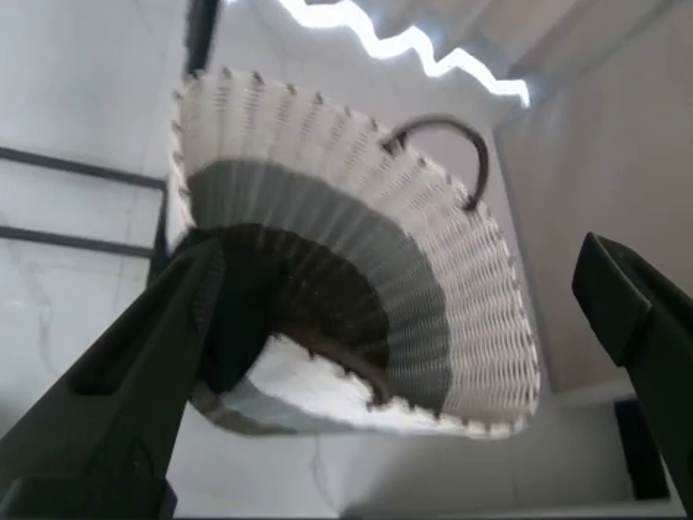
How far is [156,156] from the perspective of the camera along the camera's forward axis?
3.130 feet

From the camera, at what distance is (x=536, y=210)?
125.4cm

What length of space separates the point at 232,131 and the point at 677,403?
58.5cm

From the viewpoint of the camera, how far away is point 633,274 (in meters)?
0.14

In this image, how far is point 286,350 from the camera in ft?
1.42

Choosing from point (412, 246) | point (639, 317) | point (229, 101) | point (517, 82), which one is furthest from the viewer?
point (517, 82)

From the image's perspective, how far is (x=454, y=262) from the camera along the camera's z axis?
0.68 m

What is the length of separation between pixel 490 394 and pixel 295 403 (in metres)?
0.26

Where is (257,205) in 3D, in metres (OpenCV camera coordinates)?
(-0.142, -0.088, 0.770)

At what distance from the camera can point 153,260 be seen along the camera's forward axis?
2.855 feet

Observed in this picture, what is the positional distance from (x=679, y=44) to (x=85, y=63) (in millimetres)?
1244

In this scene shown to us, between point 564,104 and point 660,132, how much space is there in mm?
275

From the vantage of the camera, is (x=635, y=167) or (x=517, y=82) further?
(x=517, y=82)

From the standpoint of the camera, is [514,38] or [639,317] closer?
[639,317]

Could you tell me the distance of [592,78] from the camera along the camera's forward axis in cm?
117.1

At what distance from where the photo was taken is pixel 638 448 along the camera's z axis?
44.01 inches

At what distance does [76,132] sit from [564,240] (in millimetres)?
1099

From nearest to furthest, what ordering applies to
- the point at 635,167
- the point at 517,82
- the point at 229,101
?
1. the point at 229,101
2. the point at 635,167
3. the point at 517,82

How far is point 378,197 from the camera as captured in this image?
2.285ft

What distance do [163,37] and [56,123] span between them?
0.31 m

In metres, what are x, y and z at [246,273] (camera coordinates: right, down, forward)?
(-0.085, 0.011, 0.413)

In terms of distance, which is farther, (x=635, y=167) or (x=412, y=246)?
(x=635, y=167)

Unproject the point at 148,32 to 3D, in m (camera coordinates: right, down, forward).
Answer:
(-0.424, -0.489, 1.035)
